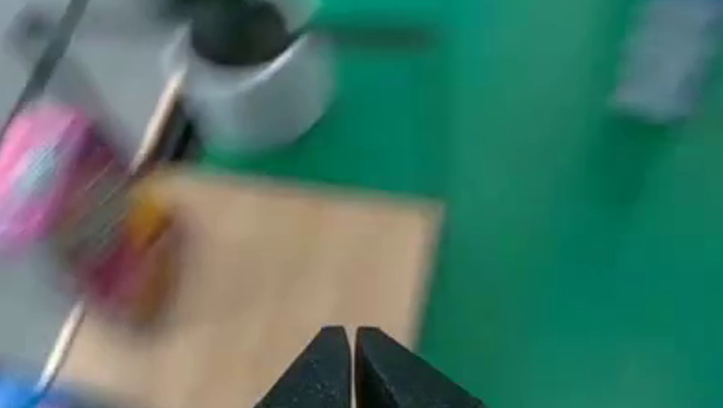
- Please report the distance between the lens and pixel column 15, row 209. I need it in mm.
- 234 mm
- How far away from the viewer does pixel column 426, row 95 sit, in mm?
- 440 mm
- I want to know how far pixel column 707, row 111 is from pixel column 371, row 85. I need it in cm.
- 21.7 cm
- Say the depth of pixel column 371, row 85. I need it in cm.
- 45.0 cm
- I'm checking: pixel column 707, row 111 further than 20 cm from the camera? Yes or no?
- yes
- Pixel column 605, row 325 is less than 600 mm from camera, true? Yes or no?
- yes
